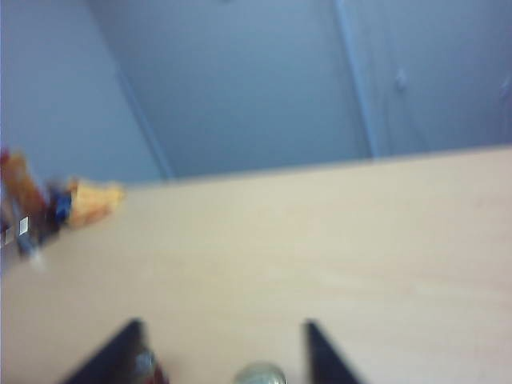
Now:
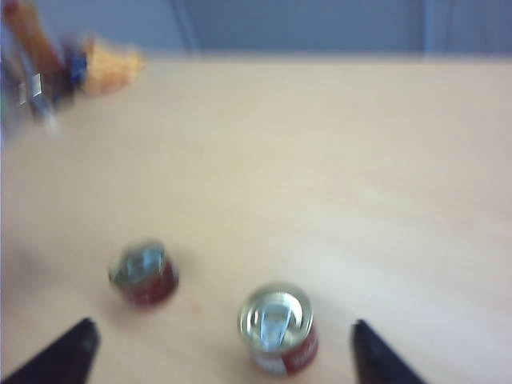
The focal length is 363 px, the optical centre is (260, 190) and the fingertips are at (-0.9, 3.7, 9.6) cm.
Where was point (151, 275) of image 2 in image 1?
[144, 377]
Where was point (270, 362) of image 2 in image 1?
out of view
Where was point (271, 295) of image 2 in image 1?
[251, 377]
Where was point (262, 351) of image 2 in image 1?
out of view
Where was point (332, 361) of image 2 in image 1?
out of view
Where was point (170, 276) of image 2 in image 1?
[160, 379]
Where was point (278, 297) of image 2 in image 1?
[257, 377]
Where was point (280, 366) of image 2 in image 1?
out of view
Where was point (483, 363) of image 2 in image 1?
out of view
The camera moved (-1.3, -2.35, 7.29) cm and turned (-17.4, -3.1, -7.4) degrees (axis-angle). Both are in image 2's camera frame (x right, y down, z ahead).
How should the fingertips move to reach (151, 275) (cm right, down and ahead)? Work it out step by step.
In image 1: (144, 377)
Lens distortion: small
With the camera's turn undone = (144, 377) rotated by (17.4, 3.1, 7.4) degrees = (161, 239)
Disparity in y = 239 - 275 = -36 px
Pixels from centre = 239 - 190 = 49 px
Depth = (focal length * move down - pixels from centre * move ahead) / disparity = (363 * (-2.35) - 49 * 7.29) / (-36) = (-853.05 - 357.21) / (-36) = -1210.26 / (-36) = 33.6 cm
Right of the camera = (x - centre x) * depth / focal length = (151 - 260) * 33.6 / 363 = -10.1 cm
Down from the camera = (y - centre y) * depth / focal length = (275 - 190) * 33.6 / 363 = 7.9 cm
Offset = (right, down, depth) - fingertips = (-10.1, 7.9, 33.6) - (-0.9, 3.7, 9.6) = (-9.2, 4.2, 24.0) cm
Would closing now pinch that exact spot? no
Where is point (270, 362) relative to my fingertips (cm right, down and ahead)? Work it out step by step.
In image 1: out of view, so can't triangulate
Depth ≈ 25.6 cm
Right of the camera = (x - centre x) * depth / focal length = (270 - 260) * 25.6 / 363 = 0.7 cm
Down from the camera = (y - centre y) * depth / focal length = (362 - 190) * 25.6 / 363 = 12.1 cm
Offset = (right, down, depth) - fingertips = (0.7, 12.1, 25.6) - (-0.9, 3.7, 9.6) = (1.6, 8.4, 16.0) cm
Would closing now pinch that exact spot? no
